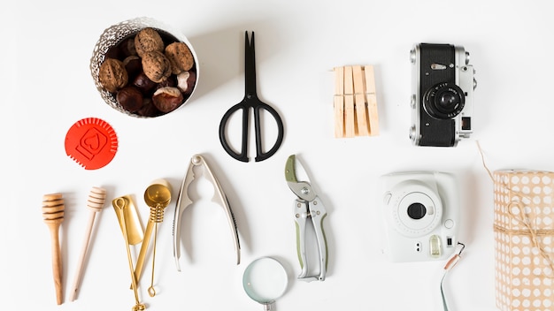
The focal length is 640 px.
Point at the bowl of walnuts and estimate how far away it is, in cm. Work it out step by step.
Location: (144, 68)
Edges: (93, 51), (196, 84)
Size in the image = √((196 − 93)² + (84 − 51)²) = 108 px
True size ≈ 13.5 cm
Distance = focal length × true size / size in the image = 640 × 13.5 / 108 = 80.0 cm
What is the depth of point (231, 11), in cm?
86.4
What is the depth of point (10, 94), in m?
0.867
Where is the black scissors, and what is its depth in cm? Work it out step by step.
Location: (246, 109)
Edges: (247, 31), (248, 160)
Size in the image = √((248 − 247)² + (160 − 31)²) = 129 px
True size ≈ 17.2 cm
Distance = focal length × true size / size in the image = 640 × 17.2 / 129 = 85.3 cm
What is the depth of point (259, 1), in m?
0.867
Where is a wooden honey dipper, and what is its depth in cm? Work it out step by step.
Location: (93, 210)
Edges: (72, 300), (99, 187)
Size in the image = √((99 − 72)² + (300 − 187)²) = 116 px
True size ≈ 15.3 cm
Distance = focal length × true size / size in the image = 640 × 15.3 / 116 = 84.4 cm
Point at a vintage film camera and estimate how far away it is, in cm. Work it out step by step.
Location: (441, 94)
Edges: (440, 146), (441, 44)
Size in the image = √((441 − 440)² + (146 − 44)²) = 102 px
True size ≈ 13.4 cm
Distance = focal length × true size / size in the image = 640 × 13.4 / 102 = 84.1 cm
